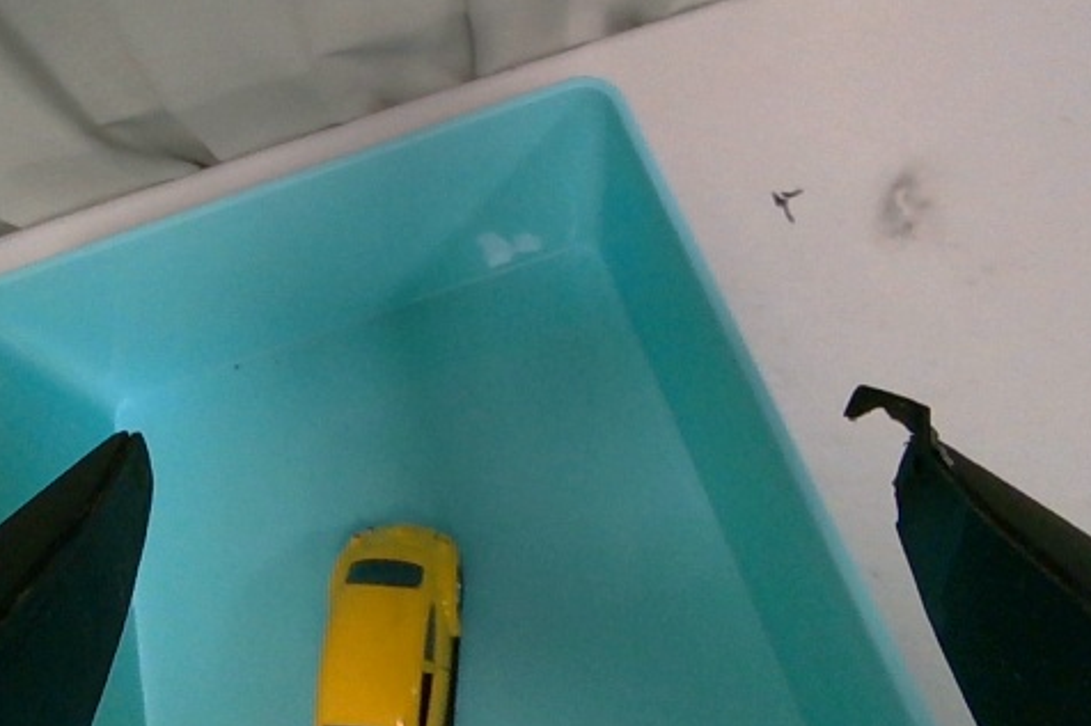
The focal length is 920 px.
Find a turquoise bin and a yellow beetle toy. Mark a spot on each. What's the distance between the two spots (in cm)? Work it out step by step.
Turquoise bin: pixel (697, 305), depth ~ 28.3 cm
Yellow beetle toy: pixel (386, 660), depth ~ 28.9 cm
Gap across the image ~ 14.9 cm
Depth gap = 28.9 - 28.3 = 0.6 cm
Straight-line distance = sqrt(gap across the image**2 + depth gap**2) = sqrt(14.9**2 + 0.6**2) = 14.9 cm
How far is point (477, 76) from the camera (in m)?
0.42
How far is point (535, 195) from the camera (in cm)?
34.3
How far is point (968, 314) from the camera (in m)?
0.36
